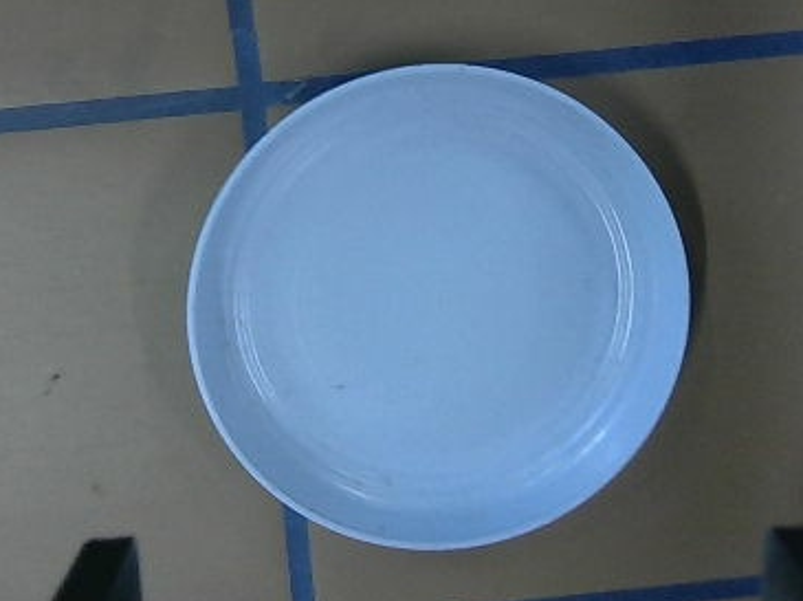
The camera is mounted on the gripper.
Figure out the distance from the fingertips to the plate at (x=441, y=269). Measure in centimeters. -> 26.7 centimetres
